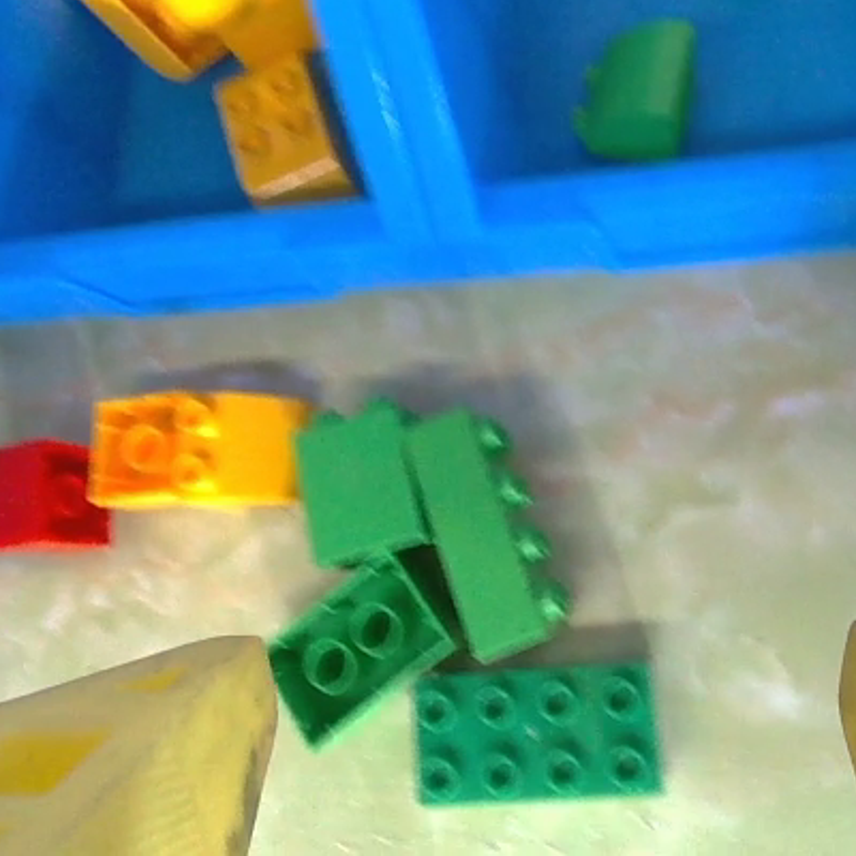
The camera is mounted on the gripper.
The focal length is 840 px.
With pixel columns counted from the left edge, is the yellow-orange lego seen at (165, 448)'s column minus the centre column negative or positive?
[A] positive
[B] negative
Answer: B
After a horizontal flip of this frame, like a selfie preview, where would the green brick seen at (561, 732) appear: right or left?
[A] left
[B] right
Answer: A
